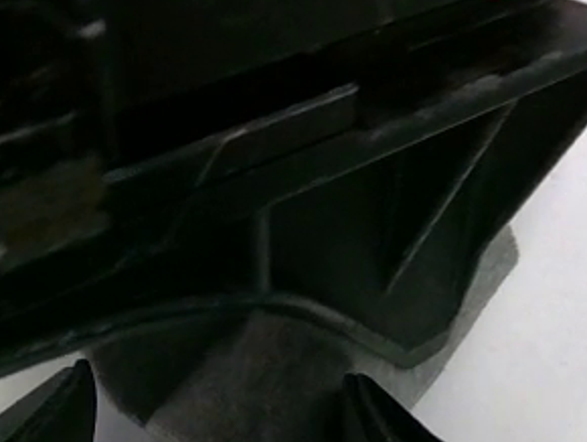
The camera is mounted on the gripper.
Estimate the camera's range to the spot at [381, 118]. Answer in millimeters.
Close to 89 mm.

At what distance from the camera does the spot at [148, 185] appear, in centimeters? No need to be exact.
Somewhere near 7 cm.

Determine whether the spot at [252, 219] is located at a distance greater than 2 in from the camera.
Yes

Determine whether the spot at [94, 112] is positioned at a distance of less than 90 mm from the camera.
Yes

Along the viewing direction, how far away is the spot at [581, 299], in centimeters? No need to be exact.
That's 22 cm.

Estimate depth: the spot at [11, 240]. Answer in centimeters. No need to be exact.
Close to 6 cm.

